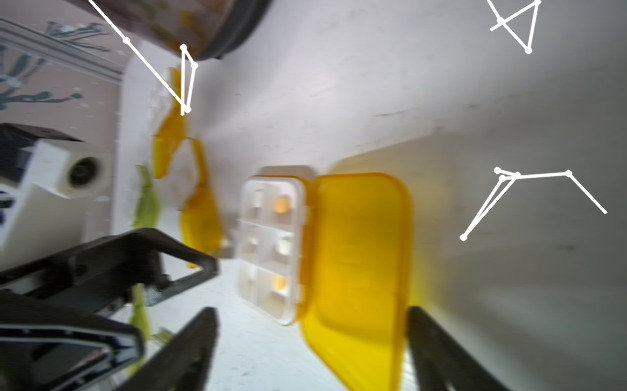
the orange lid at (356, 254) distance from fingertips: 4.3 cm
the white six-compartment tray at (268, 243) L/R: Left
